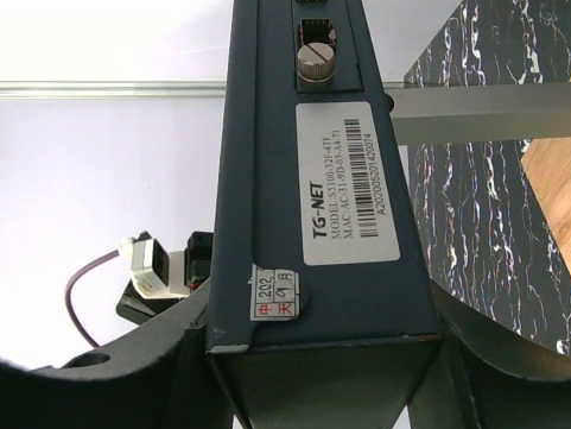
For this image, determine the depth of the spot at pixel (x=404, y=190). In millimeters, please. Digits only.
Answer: 104
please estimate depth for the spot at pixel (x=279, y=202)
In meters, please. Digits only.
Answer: 0.102
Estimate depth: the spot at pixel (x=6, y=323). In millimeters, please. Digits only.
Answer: 1076
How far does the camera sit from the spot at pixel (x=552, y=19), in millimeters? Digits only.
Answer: 480
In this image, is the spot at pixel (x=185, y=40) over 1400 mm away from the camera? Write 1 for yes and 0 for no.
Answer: 0
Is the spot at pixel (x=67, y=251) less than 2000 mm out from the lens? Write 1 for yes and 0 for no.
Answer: 1
